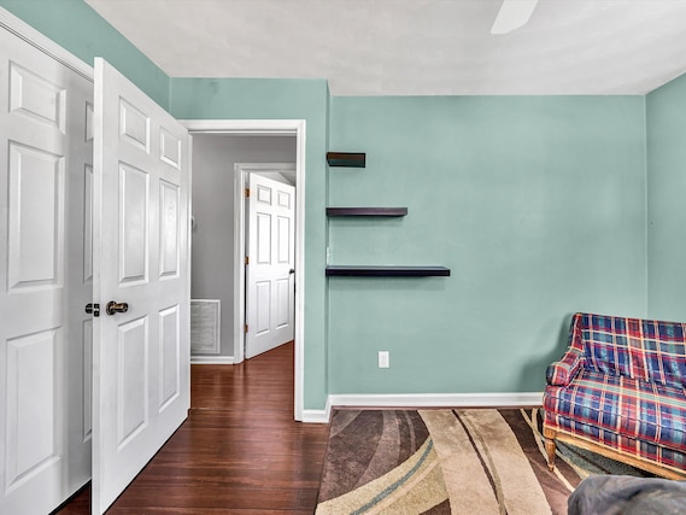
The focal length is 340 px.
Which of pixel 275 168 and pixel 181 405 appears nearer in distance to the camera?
pixel 181 405

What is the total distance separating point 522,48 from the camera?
195 cm

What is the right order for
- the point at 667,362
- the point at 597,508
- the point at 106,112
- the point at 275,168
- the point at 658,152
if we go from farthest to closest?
the point at 275,168 → the point at 658,152 → the point at 667,362 → the point at 106,112 → the point at 597,508

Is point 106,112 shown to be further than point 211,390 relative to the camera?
No

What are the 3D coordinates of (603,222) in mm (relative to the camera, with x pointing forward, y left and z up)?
(2529, -2015, 269)

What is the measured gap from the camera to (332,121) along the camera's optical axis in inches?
104

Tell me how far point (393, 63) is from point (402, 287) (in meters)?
1.55

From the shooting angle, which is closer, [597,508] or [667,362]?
[597,508]

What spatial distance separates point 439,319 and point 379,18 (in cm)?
201

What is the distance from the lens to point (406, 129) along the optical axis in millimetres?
2606

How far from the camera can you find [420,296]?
8.60ft

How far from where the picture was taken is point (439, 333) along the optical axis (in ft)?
8.61

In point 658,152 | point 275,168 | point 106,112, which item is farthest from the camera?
point 275,168

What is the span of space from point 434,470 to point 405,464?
158 millimetres

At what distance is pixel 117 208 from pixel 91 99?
583 mm

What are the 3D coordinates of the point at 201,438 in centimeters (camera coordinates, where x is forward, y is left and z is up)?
(221, 89, -116)

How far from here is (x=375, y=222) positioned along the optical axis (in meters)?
2.62

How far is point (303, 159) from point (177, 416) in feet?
6.31

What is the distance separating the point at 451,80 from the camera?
2332 mm

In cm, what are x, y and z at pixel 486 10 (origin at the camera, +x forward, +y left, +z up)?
(165, -71, 122)

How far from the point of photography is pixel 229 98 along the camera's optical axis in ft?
7.90

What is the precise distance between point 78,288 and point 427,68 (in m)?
2.34

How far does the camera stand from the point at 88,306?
1.52 meters
